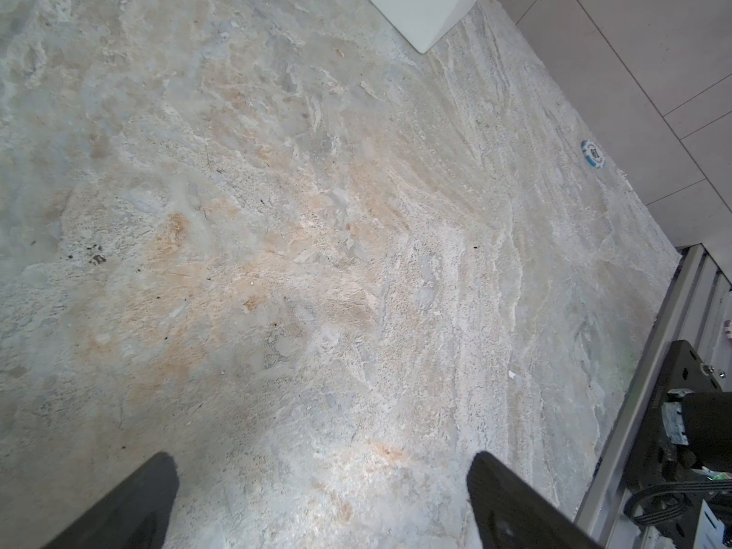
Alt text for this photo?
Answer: A mottled stone-look surface seen from above, with dark gripper fingers at the bottom and a metal rail at the right.
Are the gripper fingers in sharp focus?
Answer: No, the dark fingers at the bottom edge look blurry.
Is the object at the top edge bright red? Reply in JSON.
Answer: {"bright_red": false, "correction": "The object at the top edge is white."}
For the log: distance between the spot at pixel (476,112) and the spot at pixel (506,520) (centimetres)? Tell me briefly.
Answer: Close to 36.2 cm.
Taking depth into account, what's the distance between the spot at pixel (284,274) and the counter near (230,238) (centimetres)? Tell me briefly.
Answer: Looks like 3.9 cm.
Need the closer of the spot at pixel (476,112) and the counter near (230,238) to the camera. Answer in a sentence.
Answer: It's the counter near (230,238).
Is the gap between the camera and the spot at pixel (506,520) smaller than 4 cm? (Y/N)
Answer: N
